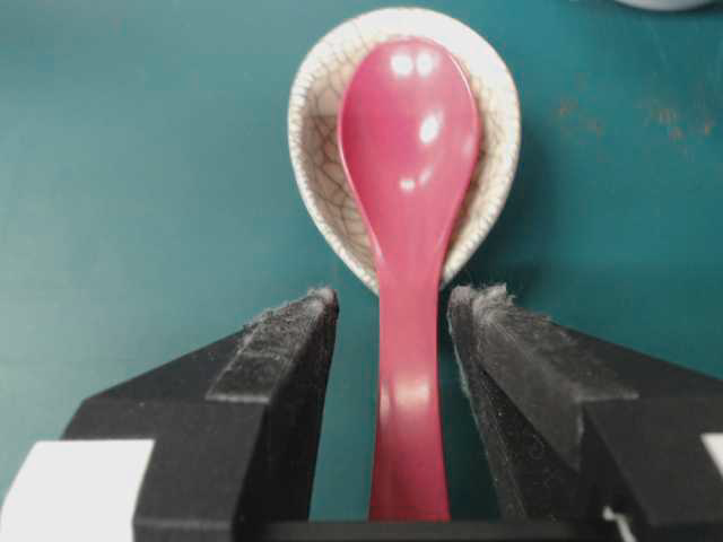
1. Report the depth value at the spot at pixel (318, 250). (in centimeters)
About 21.3 cm.
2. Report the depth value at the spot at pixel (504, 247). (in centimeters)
About 21.3 cm.
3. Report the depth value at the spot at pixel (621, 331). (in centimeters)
About 20.3 cm.
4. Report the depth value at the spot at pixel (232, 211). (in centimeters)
About 21.8 cm.
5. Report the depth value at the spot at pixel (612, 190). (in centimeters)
About 22.2 cm.
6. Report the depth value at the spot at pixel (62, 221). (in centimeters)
About 21.5 cm.
